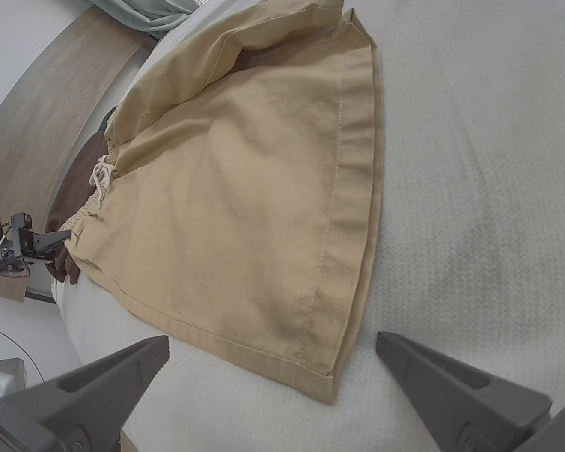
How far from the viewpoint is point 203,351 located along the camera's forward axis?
115 mm

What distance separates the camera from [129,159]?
10.22 inches

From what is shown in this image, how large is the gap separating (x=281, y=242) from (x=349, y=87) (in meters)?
0.100

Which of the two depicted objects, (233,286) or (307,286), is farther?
(233,286)

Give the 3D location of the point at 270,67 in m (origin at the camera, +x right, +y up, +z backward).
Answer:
(-0.009, 0.131, -0.161)

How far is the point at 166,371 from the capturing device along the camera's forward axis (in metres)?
0.125

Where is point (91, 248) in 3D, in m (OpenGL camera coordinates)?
(-0.266, -0.031, -0.247)

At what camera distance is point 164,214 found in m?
0.179

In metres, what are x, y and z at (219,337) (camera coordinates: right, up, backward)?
(-0.035, -0.063, -0.113)

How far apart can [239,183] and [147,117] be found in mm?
207

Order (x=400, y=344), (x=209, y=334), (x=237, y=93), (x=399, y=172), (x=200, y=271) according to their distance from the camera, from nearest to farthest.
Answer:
1. (x=400, y=344)
2. (x=399, y=172)
3. (x=209, y=334)
4. (x=200, y=271)
5. (x=237, y=93)

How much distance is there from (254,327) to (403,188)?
0.311 feet

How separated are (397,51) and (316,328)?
0.166 meters

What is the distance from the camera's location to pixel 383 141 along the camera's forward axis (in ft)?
0.328

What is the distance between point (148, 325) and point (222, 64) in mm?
234

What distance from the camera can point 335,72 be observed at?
5.14 inches

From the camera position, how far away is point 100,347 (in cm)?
19.5

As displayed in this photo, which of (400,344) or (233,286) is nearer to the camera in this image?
(400,344)

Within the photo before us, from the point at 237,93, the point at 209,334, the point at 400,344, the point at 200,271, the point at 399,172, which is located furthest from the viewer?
the point at 237,93

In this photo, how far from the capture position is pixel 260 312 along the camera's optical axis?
0.346 feet

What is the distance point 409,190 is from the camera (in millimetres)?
87

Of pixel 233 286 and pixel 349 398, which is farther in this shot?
pixel 233 286

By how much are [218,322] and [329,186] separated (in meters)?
0.096
